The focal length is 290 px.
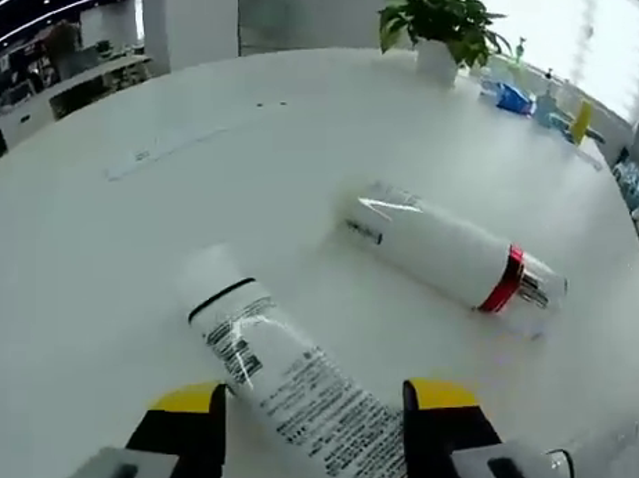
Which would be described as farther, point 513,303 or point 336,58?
point 336,58

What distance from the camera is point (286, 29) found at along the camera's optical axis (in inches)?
95.39

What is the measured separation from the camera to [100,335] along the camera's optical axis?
5.19 inches

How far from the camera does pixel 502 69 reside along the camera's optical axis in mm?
635

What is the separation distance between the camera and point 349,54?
92.9 cm

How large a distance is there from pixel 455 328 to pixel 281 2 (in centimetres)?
326.7

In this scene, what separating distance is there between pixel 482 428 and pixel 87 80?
7.632ft

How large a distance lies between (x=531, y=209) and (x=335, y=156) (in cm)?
22.2

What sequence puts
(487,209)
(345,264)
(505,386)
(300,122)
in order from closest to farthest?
(505,386) < (345,264) < (487,209) < (300,122)

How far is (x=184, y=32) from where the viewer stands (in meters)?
1.731

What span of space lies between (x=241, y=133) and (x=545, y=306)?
1.123 feet

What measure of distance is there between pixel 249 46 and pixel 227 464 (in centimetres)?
363.1

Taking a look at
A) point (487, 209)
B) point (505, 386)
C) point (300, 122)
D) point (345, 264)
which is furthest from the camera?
point (300, 122)

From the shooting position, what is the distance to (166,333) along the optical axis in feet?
0.459

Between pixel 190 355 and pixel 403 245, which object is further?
pixel 403 245

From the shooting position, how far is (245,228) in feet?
0.669

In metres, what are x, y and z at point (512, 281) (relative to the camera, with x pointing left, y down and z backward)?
(-0.110, 0.023, -0.138)

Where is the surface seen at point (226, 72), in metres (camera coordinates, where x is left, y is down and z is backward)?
(0.233, -0.428, -0.632)

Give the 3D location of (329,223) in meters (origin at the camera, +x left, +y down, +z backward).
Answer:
(-0.008, -0.012, -0.213)

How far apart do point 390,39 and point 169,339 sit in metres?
1.033

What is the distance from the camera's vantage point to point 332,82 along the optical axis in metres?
0.543

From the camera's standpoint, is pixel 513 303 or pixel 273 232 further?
pixel 273 232

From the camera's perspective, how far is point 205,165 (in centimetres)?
26.9
